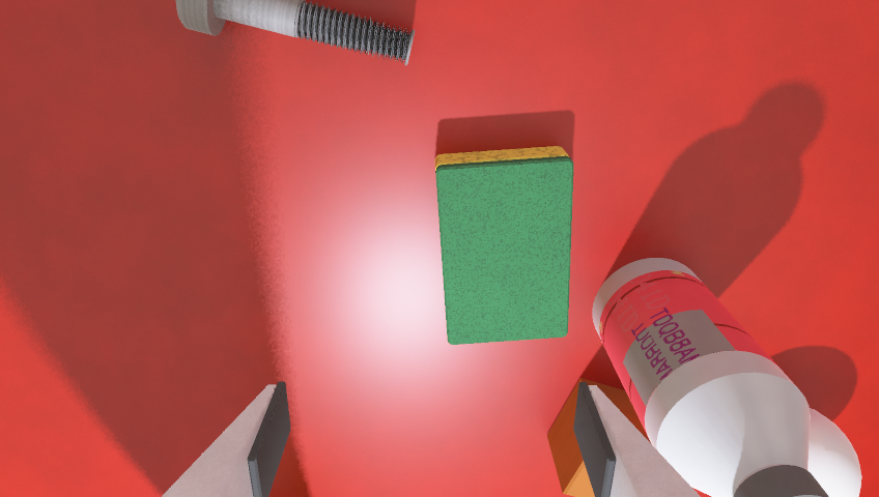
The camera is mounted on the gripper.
Distance from the fingertips to the sponge located at (x=505, y=243): 133 millimetres.
Relative to the jaws and in their own frame, the surface at (x=32, y=20) is 176 millimetres to the left, 95 millimetres up and 145 millimetres forward.
With respect to the fingers, the bottle located at (x=704, y=384) is located on the right.
The horizontal offset in the image from the tool tip to the bolt located at (x=299, y=24) is 55 millimetres to the left.
Measured sideways from the fingers, the position of the surface at (x=865, y=316) is 248 millimetres to the right.
The gap from the gripper tips to the surface at (x=874, y=101) is around 270 millimetres.
